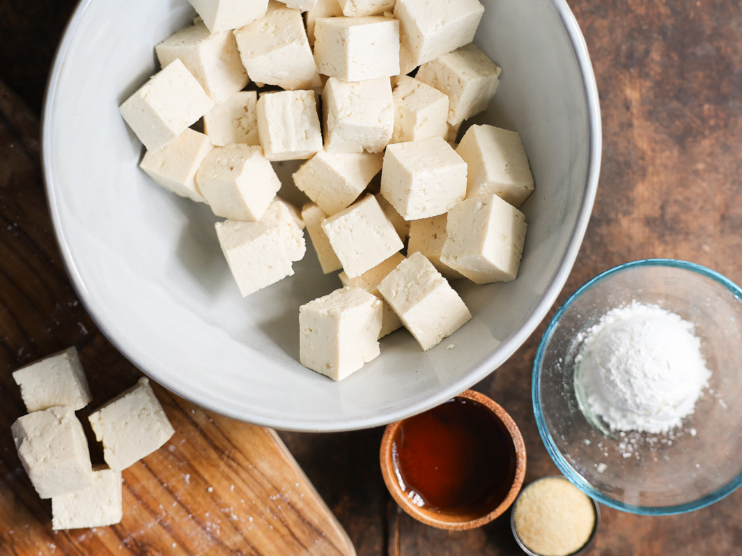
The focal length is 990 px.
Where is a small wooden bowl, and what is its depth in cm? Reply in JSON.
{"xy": [455, 518], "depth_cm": 39.3}
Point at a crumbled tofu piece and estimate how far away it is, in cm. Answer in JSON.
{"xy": [424, 301], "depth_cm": 34.4}
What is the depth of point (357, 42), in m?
0.346
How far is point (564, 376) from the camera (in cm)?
40.1
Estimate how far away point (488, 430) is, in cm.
40.0
